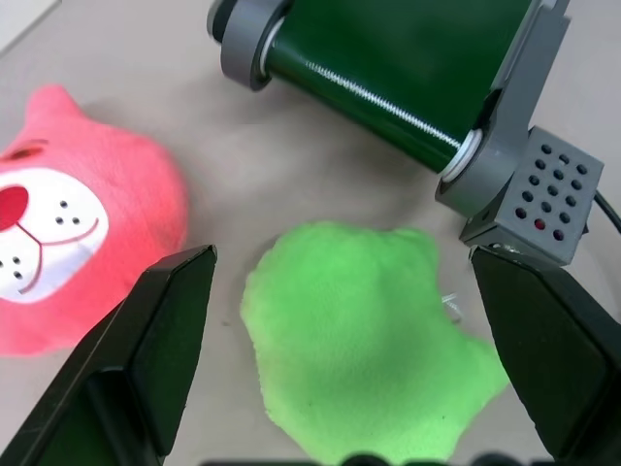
Prompt: Which one is more in the foreground, pixel (x=68, y=318) or pixel (x=233, y=272)?
Response: Pixel (x=68, y=318).

Prompt: Which one is more in the foreground, pixel (x=570, y=312) or the green toy at pixel (x=374, y=340)?
Response: Pixel (x=570, y=312).

Prompt: Which one is more in the foreground, pixel (x=167, y=422) or pixel (x=347, y=249)?
Response: Pixel (x=167, y=422).

